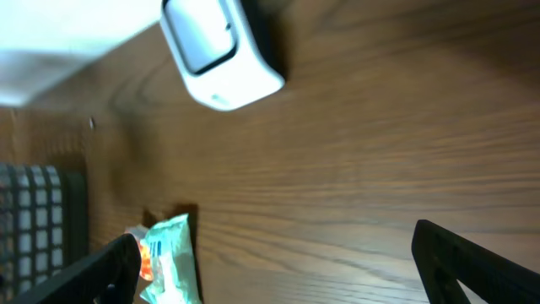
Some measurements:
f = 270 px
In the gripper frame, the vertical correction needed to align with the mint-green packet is 21.7 centimetres down.
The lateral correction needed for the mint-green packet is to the left.
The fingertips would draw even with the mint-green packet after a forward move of 15.8 centimetres.
